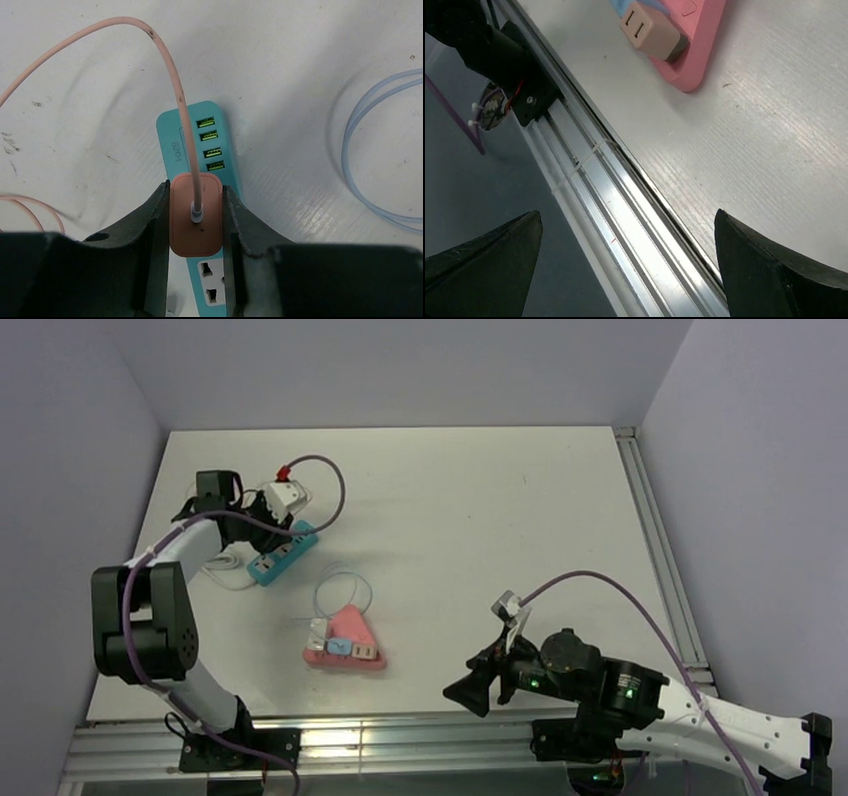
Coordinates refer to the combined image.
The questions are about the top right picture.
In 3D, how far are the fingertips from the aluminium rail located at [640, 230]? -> ~15.7cm
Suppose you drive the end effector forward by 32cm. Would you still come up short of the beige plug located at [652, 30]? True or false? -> false
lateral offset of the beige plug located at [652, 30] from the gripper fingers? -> right 1.5cm
